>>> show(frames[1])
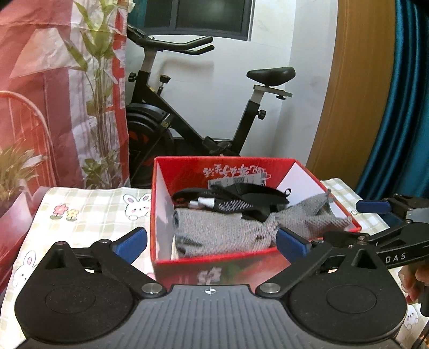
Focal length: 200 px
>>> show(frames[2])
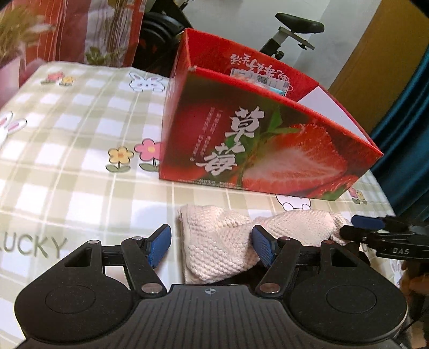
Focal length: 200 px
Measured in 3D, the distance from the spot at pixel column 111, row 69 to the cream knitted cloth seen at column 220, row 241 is 16.7 inches.
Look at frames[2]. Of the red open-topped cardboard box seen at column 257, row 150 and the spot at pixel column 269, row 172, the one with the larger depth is the spot at pixel column 269, row 172.
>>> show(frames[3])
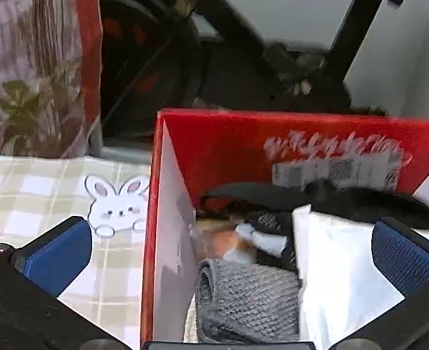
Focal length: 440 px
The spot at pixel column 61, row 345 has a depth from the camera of 2.6 inches.
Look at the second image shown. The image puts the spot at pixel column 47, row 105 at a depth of 8.6 inches.
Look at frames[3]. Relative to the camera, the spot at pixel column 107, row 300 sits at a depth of 14.3 inches.
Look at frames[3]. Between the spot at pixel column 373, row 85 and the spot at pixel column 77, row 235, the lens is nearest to the spot at pixel column 77, row 235.
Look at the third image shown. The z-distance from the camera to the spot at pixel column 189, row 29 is 39.9 inches.
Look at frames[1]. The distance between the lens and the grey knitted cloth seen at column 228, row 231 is 9.4 inches.
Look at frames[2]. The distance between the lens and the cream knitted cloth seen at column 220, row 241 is 5.7 inches.
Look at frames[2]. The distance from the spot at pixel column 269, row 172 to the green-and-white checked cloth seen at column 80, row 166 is 8.5 inches.
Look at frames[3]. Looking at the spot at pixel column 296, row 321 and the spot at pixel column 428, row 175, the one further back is the spot at pixel column 428, row 175.
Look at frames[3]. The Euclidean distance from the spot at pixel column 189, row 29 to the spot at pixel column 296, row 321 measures 35.4 inches.
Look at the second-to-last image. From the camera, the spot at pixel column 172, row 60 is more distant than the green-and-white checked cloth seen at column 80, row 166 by 27.5 inches.
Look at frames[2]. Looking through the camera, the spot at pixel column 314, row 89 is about 14.5 inches away.
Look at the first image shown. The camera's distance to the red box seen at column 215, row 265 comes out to 7.8 inches.
